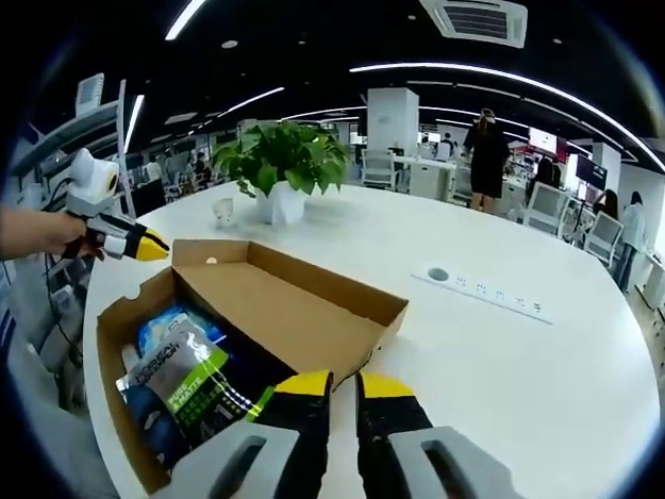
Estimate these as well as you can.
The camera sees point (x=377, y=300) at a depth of 10.4 inches.
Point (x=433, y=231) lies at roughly 22.6 inches from the camera.
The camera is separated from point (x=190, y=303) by 10.0 inches.
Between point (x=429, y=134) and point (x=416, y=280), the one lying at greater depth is point (x=429, y=134).
